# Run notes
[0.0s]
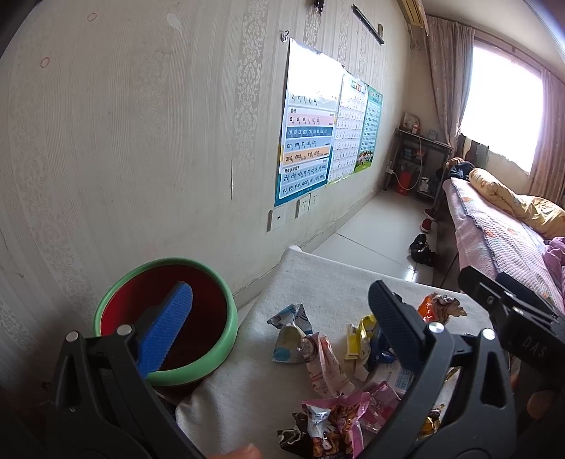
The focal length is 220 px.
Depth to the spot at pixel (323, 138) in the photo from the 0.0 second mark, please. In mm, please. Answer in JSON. {"value_mm": 853}
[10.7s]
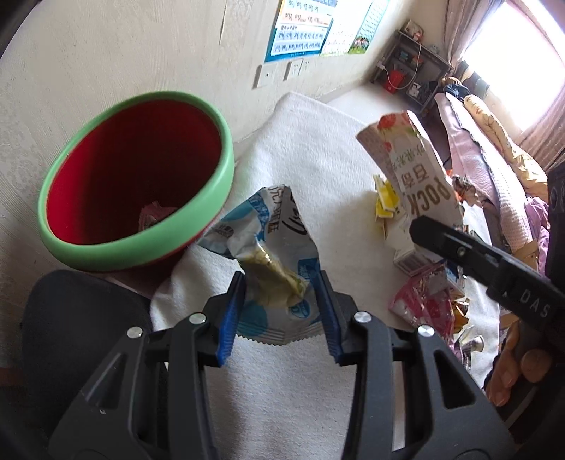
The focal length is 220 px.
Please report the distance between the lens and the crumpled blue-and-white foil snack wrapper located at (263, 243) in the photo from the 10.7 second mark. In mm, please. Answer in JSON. {"value_mm": 107}
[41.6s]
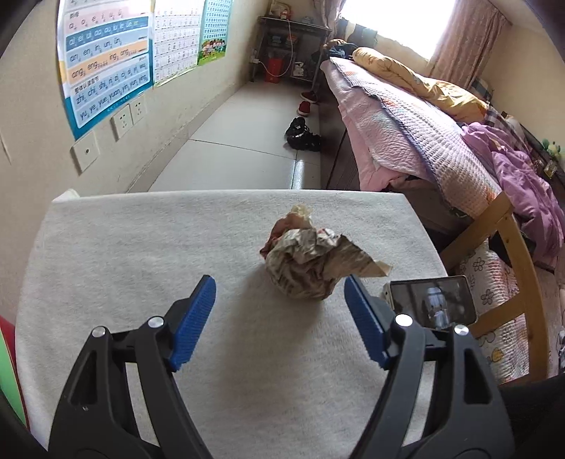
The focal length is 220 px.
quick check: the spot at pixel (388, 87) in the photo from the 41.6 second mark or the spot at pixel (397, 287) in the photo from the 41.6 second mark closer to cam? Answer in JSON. {"value": "spot at pixel (397, 287) in the photo from the 41.6 second mark"}
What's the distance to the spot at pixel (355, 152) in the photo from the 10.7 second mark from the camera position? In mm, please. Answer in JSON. {"value_mm": 304}
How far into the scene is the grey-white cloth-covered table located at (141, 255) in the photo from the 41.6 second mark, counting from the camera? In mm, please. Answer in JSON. {"value_mm": 170}
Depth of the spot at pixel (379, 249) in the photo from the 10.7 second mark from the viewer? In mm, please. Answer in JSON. {"value_mm": 229}
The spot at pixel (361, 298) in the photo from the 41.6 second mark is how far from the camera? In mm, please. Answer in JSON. {"value_mm": 89}
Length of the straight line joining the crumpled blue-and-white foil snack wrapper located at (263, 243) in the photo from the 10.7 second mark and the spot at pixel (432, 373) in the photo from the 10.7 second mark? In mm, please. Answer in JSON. {"value_mm": 93}
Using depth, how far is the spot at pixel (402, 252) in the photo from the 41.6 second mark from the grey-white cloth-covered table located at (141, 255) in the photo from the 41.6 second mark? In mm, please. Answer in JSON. {"value_mm": 282}
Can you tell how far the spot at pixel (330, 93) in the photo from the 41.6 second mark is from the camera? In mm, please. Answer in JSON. {"value_mm": 1081}
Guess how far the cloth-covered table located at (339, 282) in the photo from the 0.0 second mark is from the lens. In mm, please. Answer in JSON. {"value_mm": 404}
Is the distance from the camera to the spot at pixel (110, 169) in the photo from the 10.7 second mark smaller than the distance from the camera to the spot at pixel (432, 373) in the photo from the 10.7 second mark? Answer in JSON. {"value": false}
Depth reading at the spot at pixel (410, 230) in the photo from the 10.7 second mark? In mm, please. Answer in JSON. {"value_mm": 130}
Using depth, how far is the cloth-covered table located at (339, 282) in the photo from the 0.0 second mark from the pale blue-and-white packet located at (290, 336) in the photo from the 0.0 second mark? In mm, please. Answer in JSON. {"value_mm": 177}
